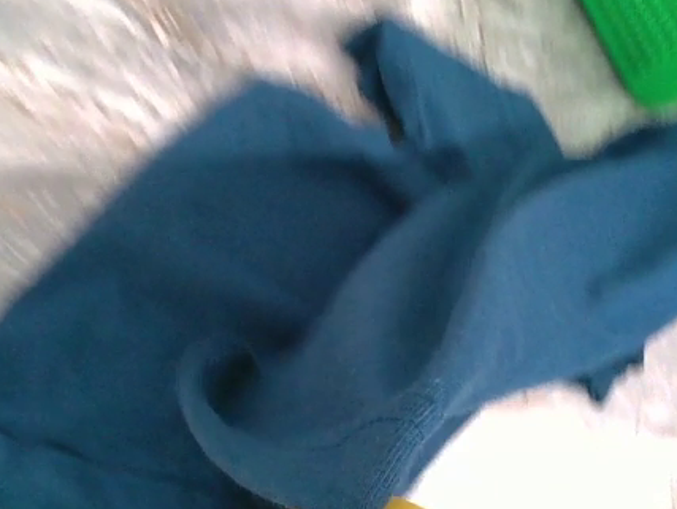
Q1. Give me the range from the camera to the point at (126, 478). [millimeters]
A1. 237 millimeters

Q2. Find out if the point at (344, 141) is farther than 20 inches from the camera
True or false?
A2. False

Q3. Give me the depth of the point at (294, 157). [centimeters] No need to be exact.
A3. 33 centimeters

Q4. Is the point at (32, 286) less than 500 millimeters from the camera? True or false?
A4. True

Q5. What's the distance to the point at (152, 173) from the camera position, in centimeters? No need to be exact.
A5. 29 centimeters

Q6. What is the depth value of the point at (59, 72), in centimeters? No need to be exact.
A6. 29 centimeters

